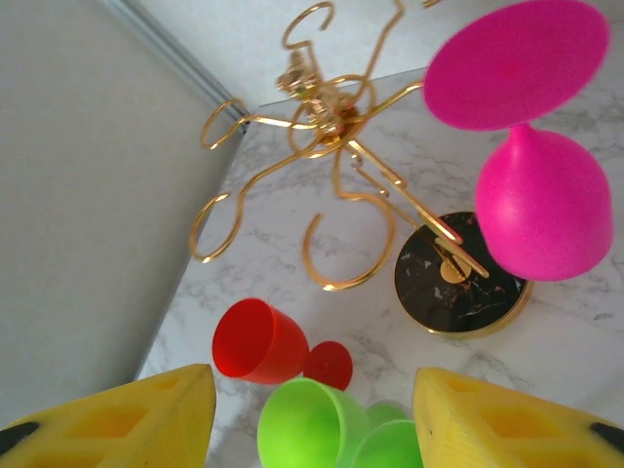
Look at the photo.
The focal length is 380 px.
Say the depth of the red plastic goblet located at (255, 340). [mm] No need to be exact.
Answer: 424 millimetres
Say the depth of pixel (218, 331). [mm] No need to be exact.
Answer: 412 millimetres
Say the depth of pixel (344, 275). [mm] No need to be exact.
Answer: 555 millimetres
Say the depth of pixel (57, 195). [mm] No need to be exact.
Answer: 667 millimetres
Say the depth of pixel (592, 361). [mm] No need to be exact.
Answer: 352 millimetres
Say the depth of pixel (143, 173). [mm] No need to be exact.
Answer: 793 millimetres
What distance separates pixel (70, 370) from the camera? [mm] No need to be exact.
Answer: 698 millimetres
